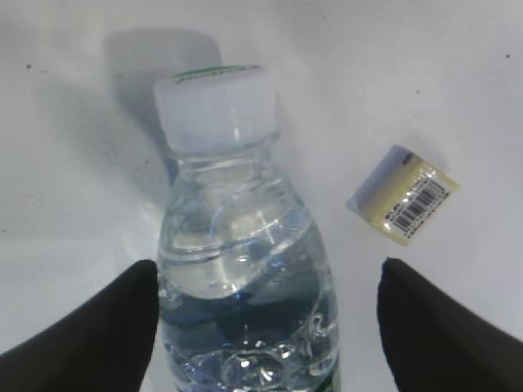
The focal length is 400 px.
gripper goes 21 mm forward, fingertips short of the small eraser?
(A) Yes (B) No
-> A
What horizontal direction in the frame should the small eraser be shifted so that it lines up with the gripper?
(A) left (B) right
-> A
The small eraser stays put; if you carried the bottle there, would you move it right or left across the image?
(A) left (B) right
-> B
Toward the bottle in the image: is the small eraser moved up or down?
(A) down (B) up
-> A
